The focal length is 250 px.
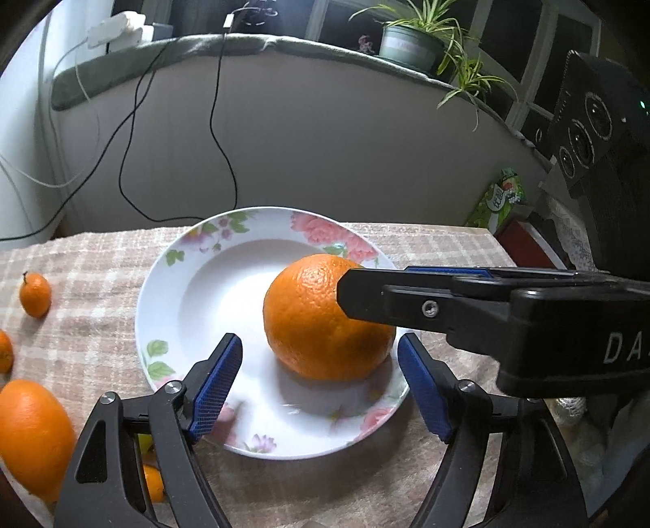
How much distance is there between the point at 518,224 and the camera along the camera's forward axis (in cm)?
60.4

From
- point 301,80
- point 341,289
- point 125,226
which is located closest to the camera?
point 341,289

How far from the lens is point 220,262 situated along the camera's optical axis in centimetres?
17.6

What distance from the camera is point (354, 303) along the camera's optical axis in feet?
0.300

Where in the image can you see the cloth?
(101, 252)

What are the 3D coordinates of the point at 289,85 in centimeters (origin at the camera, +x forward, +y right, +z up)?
(34.3, -5.5, 31.8)

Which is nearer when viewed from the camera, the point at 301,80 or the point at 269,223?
the point at 269,223

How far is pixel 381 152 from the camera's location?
1.630 ft

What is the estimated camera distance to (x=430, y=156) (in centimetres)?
53.1

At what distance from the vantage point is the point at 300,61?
1.021 ft

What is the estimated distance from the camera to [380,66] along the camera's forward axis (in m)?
0.340

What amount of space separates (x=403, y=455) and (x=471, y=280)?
0.442ft

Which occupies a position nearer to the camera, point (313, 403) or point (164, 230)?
point (313, 403)

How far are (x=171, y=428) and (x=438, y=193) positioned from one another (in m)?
0.748

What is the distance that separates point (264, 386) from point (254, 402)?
0.046 feet

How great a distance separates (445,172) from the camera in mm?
582

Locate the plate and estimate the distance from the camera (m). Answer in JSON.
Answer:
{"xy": [170, 293], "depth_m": 0.141}

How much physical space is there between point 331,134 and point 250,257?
36.6 centimetres

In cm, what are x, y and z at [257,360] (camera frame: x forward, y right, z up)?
(14.6, -3.9, -5.7)

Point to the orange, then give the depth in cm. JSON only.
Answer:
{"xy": [320, 320], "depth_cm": 10.7}
